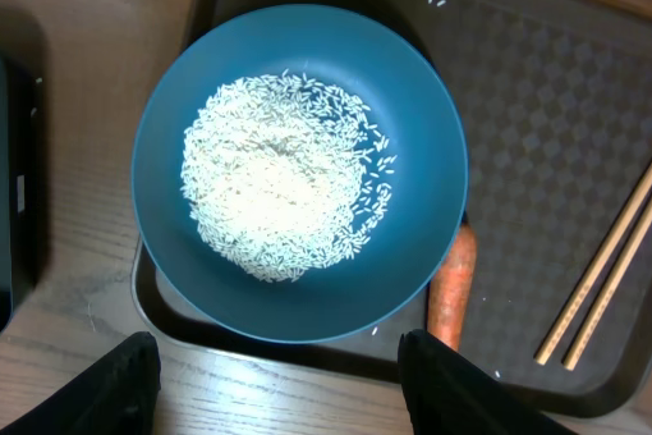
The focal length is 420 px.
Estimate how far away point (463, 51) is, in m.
0.292
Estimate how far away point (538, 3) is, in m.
0.290
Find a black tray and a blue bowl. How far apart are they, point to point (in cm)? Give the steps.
Black tray: pixel (563, 72), depth: about 30.1 cm
Blue bowl: pixel (312, 39), depth: about 26.3 cm
Difference in the image plane: about 18.7 cm
Depth difference = 30.1 - 26.3 = 3.8 cm
Straight-line distance = sqrt(difference in the image plane^2 + depth difference^2) = sqrt(18.7^2 + 3.8^2) = 19.1 cm
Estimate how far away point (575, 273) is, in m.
0.327
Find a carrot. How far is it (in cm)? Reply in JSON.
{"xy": [449, 289], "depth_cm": 29.1}
